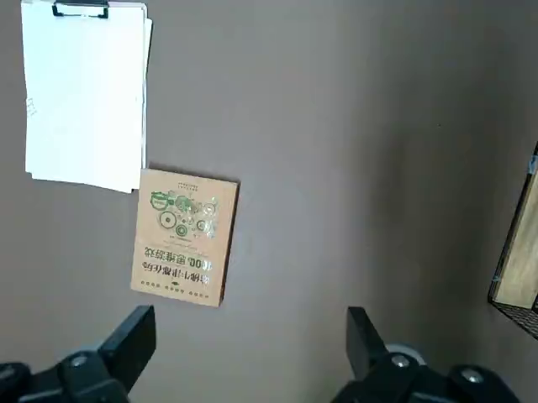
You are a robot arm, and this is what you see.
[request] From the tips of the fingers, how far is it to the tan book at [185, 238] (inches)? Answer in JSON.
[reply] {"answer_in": 17.7}
